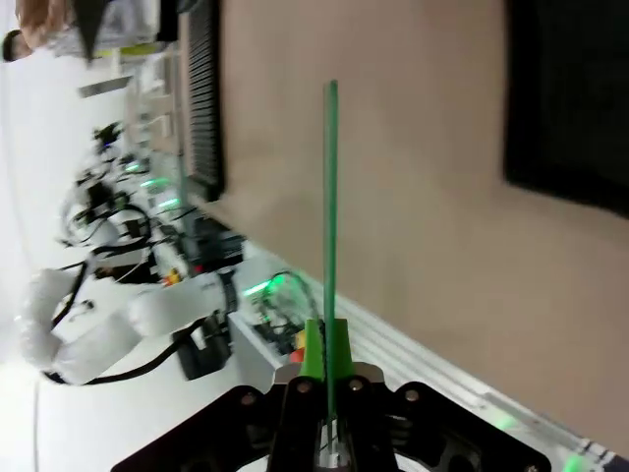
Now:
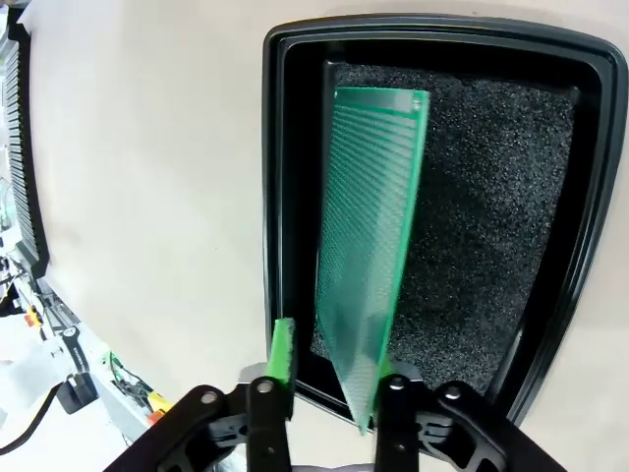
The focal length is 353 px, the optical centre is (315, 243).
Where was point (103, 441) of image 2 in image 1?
hidden
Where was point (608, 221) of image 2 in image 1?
out of view
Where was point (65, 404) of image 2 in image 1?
[185, 369]
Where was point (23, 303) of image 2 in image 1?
[161, 270]
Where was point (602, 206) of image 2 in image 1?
out of view
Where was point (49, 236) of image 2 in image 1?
[232, 158]
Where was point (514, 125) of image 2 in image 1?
out of view
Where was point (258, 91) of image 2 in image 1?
out of view
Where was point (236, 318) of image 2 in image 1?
[458, 158]
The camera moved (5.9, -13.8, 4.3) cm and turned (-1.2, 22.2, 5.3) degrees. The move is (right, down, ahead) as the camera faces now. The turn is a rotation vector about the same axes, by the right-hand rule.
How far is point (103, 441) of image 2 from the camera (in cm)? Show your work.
In image 1: hidden, so can't triangulate
Estimated depth ≈ 233.3 cm
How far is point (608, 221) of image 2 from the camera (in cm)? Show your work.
In image 1: out of view, so can't triangulate
Estimated depth ≈ 10.6 cm
